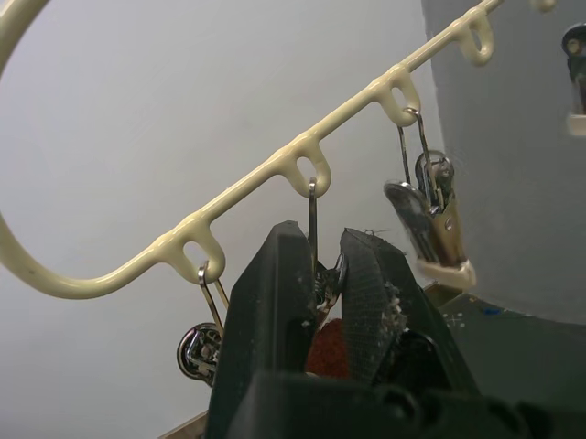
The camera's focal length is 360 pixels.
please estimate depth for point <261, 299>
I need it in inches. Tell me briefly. From the lens, point <261, 299> is about 2.7 inches away.
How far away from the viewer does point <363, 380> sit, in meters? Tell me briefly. In camera coordinates, point <363, 380> has a depth of 0.068 meters.
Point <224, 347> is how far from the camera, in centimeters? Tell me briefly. The z-distance from the camera to point <224, 347> is 6.4 centimeters.
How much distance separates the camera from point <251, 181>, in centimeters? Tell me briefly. Point <251, 181> lies at roughly 12.3 centimeters from the camera.
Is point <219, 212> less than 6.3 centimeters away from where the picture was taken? no
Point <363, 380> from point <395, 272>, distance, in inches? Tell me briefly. Between point <363, 380> and point <395, 272>, the distance is 0.9 inches.
